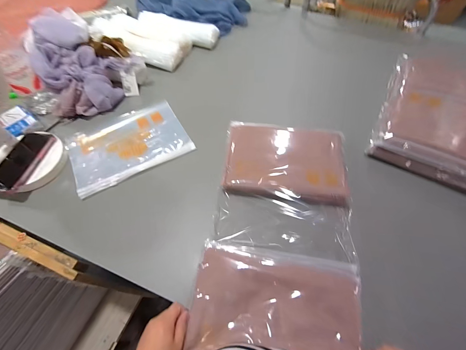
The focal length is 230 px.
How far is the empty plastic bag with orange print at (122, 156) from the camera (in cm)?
62.1
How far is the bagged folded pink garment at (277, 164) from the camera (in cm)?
56.6
